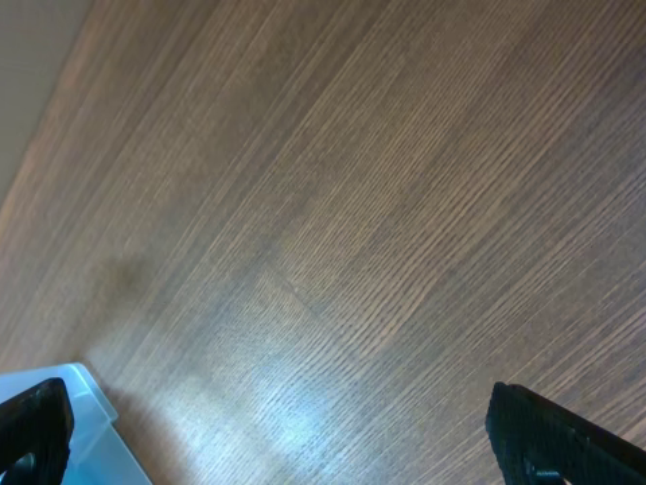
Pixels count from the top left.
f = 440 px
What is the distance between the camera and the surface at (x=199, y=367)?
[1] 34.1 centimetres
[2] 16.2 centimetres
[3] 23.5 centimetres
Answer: [1]
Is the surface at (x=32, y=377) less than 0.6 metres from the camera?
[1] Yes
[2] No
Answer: [1]
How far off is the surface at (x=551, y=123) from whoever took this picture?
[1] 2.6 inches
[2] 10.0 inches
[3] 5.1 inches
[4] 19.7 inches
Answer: [2]
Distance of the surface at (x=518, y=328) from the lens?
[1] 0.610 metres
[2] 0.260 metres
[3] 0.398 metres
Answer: [2]
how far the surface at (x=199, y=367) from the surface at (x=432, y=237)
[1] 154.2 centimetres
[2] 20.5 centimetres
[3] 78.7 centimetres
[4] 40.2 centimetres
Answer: [2]
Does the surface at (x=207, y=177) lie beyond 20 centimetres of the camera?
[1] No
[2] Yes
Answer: [2]
